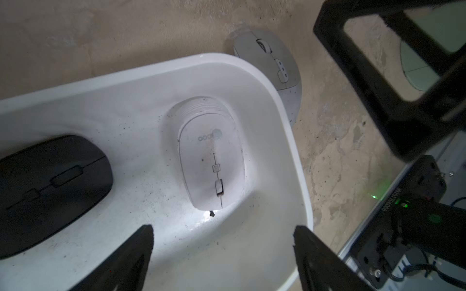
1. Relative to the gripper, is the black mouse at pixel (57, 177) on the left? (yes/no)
Yes.
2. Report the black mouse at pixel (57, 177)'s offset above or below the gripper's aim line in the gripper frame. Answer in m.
up by 0.019
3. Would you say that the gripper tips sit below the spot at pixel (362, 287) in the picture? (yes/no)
No.
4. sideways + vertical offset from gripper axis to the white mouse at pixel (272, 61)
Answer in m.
right by 0.041, up by 0.082
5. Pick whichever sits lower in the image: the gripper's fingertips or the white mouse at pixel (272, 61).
The gripper's fingertips.
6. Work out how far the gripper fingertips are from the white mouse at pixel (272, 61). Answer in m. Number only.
0.135
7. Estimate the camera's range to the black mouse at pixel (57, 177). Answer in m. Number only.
0.108
